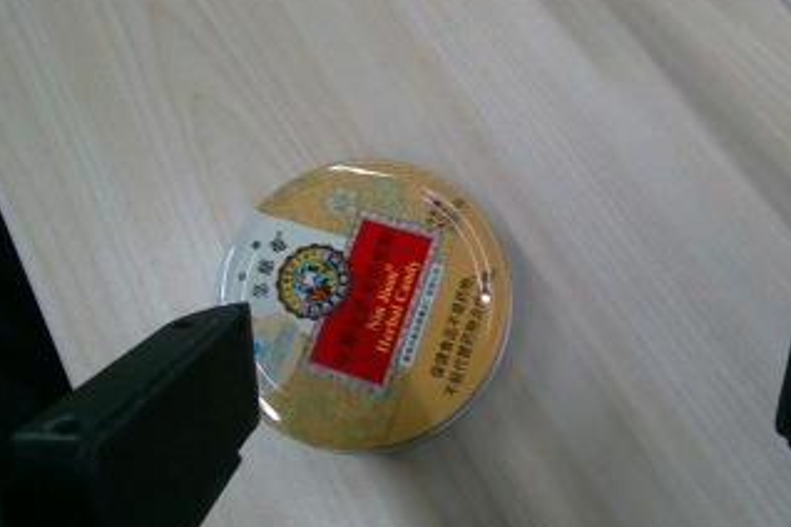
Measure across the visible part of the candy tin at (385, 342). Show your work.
Actual span: about 6.9 cm
Endpoints: (321, 170), (422, 438)
Span in pixels = sqrt((422 - 321)^2 + (438 - 170)^2) = 286 px
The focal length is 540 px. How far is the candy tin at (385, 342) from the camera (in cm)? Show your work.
Distance = focal length * actual span / span in pixels = 540 * 6.9 / 286 = 13.0 cm
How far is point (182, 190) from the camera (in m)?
0.160
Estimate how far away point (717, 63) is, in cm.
16.1
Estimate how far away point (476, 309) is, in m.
0.123
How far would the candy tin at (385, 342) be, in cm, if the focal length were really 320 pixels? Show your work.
Distance = focal length * actual span / span in pixels = 320 * 6.9 / 286 = 7.7 cm
